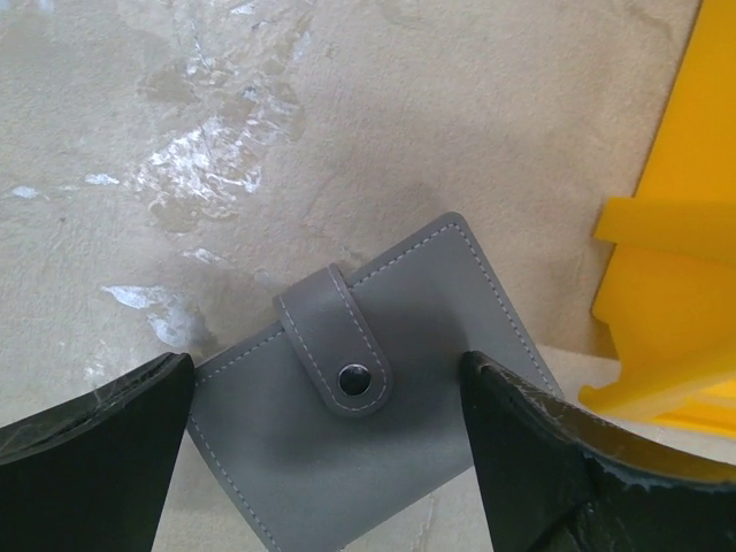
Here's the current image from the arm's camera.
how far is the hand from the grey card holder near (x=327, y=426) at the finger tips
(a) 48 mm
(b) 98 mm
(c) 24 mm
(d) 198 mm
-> (c)
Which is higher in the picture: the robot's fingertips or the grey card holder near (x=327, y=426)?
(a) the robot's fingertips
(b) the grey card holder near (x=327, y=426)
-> (a)
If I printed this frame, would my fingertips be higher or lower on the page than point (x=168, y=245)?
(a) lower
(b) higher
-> (a)
